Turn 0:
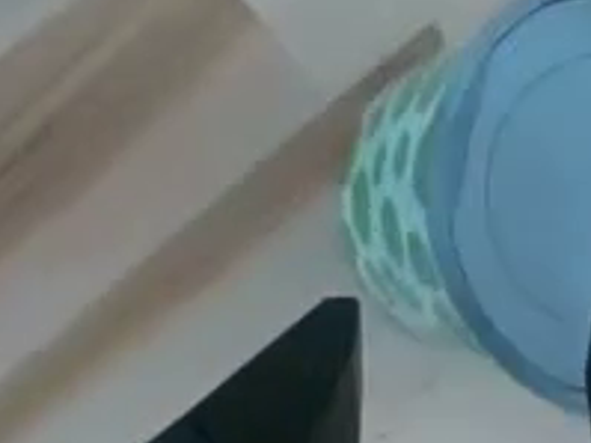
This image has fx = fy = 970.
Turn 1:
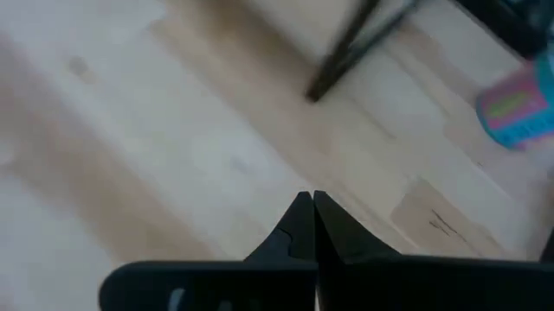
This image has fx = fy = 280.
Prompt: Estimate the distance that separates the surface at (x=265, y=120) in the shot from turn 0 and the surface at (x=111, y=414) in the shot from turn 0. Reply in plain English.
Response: In the real scene, the surface at (x=265, y=120) in the shot from turn 0 and the surface at (x=111, y=414) in the shot from turn 0 are separated by 2.3 inches, point to point.

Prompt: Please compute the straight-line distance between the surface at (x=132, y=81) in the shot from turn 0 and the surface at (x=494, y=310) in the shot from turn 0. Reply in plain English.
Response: The actual distance between the surface at (x=132, y=81) in the shot from turn 0 and the surface at (x=494, y=310) in the shot from turn 0 is close to 3.3 inches.

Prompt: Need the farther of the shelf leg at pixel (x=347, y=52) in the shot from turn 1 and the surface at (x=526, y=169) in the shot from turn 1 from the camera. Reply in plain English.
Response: Out of the shelf leg at pixel (x=347, y=52) in the shot from turn 1 and the surface at (x=526, y=169) in the shot from turn 1, the one further from the camera is the surface at (x=526, y=169) in the shot from turn 1.

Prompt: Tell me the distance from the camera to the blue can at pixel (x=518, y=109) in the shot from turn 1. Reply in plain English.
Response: Judging by eye, the blue can at pixel (x=518, y=109) in the shot from turn 1 is 7.8 inches from the camera.

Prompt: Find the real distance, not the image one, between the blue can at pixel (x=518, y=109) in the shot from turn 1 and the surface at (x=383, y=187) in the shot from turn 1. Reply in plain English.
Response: Taking depth into account, the blue can at pixel (x=518, y=109) in the shot from turn 1 and the surface at (x=383, y=187) in the shot from turn 1 are 4.4 inches apart.

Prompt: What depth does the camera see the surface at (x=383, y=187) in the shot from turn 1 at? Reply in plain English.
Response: Judging by eye, the surface at (x=383, y=187) in the shot from turn 1 is 7.9 inches from the camera.

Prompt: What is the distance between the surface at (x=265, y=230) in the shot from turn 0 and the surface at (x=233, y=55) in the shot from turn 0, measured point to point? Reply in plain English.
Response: The vector from the surface at (x=265, y=230) in the shot from turn 0 to the surface at (x=233, y=55) in the shot from turn 0 has a length of 1.3 inches.

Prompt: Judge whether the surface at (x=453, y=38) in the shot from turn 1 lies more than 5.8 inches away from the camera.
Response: Yes

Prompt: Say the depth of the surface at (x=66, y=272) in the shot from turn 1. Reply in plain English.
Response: The z-distance from the camera to the surface at (x=66, y=272) in the shot from turn 1 is 6.2 inches.

